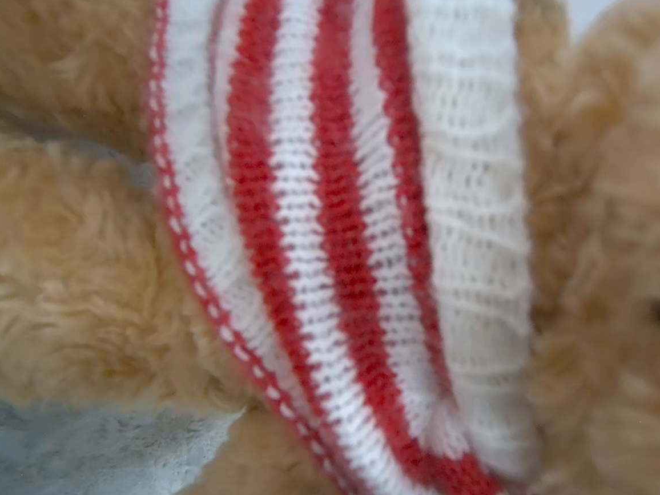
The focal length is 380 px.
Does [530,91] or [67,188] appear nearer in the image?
[530,91]

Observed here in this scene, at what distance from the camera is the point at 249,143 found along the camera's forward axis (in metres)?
0.067

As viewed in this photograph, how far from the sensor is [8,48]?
10.4 cm

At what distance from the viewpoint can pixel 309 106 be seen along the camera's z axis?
0.215 feet

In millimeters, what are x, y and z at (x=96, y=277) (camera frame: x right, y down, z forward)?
(-49, 7, 92)

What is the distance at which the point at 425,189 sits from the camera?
59 millimetres

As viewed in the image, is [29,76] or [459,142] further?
[29,76]

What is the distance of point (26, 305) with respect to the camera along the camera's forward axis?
9.2 centimetres

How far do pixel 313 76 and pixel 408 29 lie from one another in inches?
0.65

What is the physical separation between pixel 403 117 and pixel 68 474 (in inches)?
5.72

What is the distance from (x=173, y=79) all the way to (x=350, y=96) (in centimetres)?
3.5

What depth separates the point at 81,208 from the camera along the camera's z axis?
0.095 metres

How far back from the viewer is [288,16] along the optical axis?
2.75 inches

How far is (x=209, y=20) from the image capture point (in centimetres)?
7.8

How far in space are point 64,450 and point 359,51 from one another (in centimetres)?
14.3

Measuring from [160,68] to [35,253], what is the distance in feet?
0.149

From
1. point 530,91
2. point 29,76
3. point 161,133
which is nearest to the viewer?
point 530,91

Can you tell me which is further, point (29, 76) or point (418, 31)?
point (29, 76)

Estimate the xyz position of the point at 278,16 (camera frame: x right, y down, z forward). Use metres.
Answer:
(-0.008, -0.036, 0.070)

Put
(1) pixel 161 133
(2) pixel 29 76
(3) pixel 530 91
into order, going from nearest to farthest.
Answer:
(3) pixel 530 91
(1) pixel 161 133
(2) pixel 29 76

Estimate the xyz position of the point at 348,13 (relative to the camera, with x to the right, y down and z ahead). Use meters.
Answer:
(0.004, -0.035, 0.066)

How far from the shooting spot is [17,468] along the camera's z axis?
12.4 cm
